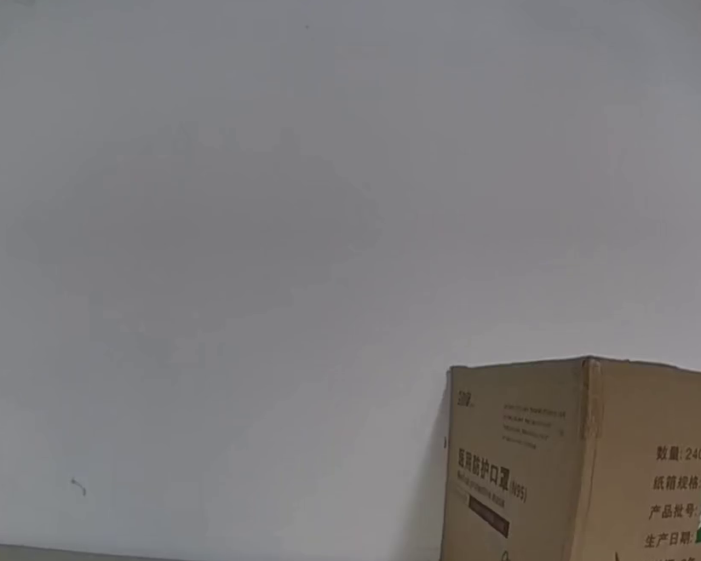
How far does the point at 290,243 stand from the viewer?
1.18m

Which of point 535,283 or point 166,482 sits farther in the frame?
point 535,283

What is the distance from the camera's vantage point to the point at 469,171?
4.139ft

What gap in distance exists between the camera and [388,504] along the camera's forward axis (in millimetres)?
1069

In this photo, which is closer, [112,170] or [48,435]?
[48,435]

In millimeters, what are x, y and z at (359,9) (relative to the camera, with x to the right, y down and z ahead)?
(32, -823, 1348)

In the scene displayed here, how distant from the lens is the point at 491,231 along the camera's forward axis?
1.23m

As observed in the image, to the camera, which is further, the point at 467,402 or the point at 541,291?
the point at 541,291

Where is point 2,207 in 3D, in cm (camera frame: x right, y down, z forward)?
(-94.1, -27.2, 113.6)

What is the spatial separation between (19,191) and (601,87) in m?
1.72

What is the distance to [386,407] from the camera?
1118mm

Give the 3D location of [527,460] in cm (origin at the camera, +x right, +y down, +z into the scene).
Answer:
(28.1, 26.6, 68.5)

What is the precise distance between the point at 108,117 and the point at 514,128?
1094 mm

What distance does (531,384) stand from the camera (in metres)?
0.72

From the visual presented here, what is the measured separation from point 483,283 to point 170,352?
78.3 centimetres

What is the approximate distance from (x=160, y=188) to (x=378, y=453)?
0.86 m

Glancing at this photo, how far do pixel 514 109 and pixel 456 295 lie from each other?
58.9 cm

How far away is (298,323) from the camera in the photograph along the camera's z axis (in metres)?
1.14

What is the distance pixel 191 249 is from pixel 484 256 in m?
0.72

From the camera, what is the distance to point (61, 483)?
1.00m

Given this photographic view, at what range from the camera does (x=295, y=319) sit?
3.739 ft
